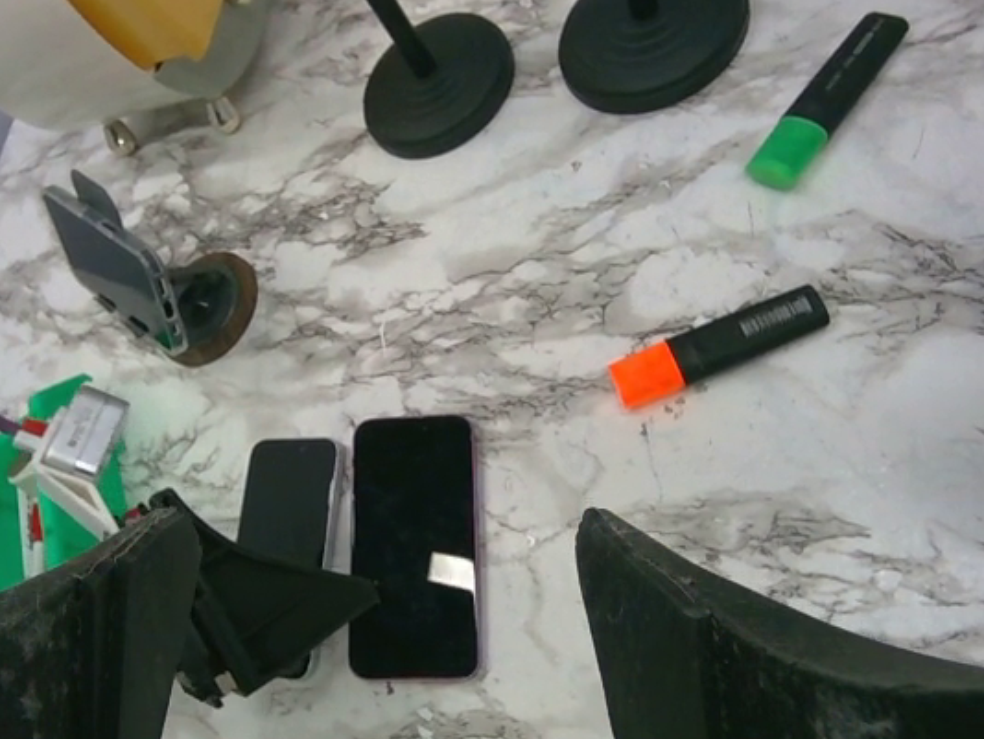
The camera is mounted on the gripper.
Depth-wise, along the approach, the orange marker near [702, 352] lies in front of the fingers by 18 centimeters.
Compared with the fingertips, the purple phone near [415, 542] sits off to the side by 1 centimeter to the right.
Aligning the TCP with the green marker near [854, 67] requires a shift to the right.
The approach-axis offset between the TCP and the green marker near [854, 67] is 30 centimeters.
The lateral move that lines the hand up with the round holder near [415, 115] is 1 centimeter to the right.
